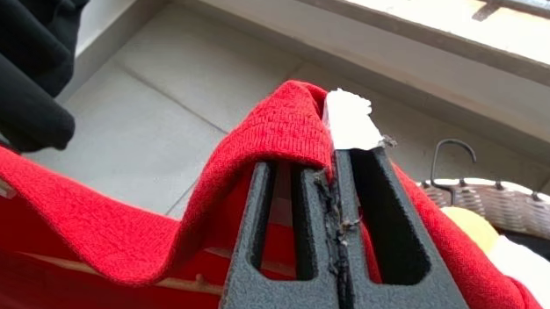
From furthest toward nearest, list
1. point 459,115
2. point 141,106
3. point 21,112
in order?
1. point 141,106
2. point 459,115
3. point 21,112

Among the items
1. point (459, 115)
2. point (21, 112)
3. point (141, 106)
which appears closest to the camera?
point (21, 112)

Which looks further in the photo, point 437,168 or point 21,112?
point 437,168

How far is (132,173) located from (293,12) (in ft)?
1.774

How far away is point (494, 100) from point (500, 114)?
0.035 meters

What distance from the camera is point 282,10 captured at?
119.8cm

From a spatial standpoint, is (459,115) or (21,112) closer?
(21,112)

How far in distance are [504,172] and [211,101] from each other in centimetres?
69.7

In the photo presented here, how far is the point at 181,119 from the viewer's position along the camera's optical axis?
1.390m

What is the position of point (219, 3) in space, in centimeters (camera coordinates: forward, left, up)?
(142.6, 14.1, 38.4)

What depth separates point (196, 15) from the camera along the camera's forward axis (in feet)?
5.237

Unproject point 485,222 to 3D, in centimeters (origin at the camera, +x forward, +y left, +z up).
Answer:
(60.1, -22.0, -7.1)

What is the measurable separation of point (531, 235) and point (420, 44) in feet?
1.347

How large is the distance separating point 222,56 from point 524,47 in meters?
0.836

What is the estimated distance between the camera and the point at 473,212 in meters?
0.613

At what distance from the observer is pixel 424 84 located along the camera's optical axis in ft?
3.380

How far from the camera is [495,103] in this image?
92.0cm

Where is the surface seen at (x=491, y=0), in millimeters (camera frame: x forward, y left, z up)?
(836, -321, 229)

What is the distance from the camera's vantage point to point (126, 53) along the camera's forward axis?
163.6 centimetres

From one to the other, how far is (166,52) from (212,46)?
153 mm

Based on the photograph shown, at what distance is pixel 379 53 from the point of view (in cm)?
105.5

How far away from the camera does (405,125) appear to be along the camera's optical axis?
112.2 cm
